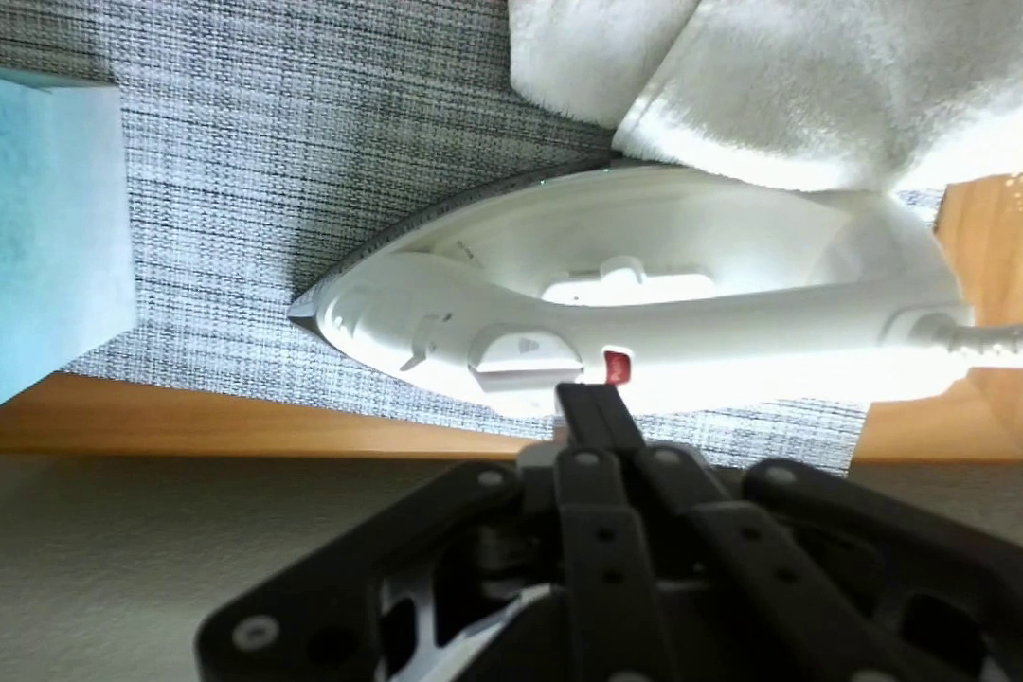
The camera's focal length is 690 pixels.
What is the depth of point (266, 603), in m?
0.090
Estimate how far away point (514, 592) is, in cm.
12.4
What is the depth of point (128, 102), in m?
0.301
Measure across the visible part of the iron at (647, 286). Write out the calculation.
Physical size ≈ 24.1 cm
Edges: (301, 296), (955, 278)
Apparent size = √((955 - 301)² + (296 - 278)²) = 654 px
